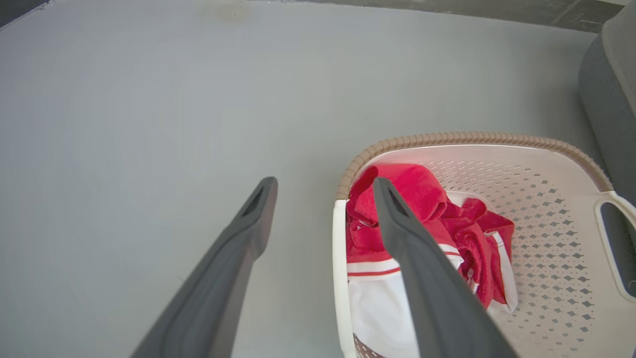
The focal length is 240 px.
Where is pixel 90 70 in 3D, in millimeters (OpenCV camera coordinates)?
(-376, -166, 385)

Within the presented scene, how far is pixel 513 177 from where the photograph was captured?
28.4cm

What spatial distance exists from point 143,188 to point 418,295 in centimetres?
38.9

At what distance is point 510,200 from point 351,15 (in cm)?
41.7

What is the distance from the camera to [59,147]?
0.34 meters

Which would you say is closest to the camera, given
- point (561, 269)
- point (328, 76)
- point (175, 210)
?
point (561, 269)

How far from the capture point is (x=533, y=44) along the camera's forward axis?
1.614 feet

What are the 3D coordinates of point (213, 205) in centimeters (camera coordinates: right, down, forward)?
(-14.7, 4.8, 34.4)

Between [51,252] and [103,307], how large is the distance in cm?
10.6

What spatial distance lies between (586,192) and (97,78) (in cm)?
67.1

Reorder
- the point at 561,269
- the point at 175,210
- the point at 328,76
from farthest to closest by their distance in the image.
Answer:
the point at 328,76
the point at 175,210
the point at 561,269

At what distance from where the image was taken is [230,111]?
38.7 centimetres

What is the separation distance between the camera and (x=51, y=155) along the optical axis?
1.118 ft

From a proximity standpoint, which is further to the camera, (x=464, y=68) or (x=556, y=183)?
(x=464, y=68)

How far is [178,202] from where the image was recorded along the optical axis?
0.34 meters

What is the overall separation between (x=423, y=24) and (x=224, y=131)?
17.12 inches

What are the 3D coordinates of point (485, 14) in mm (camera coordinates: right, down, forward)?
(355, -330, 495)

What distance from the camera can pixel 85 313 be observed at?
290 millimetres

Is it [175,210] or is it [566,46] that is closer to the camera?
[175,210]

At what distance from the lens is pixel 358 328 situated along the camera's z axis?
0.23 m

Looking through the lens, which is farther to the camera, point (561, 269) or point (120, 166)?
point (120, 166)

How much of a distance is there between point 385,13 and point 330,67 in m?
0.18

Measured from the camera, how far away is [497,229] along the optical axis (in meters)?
0.30
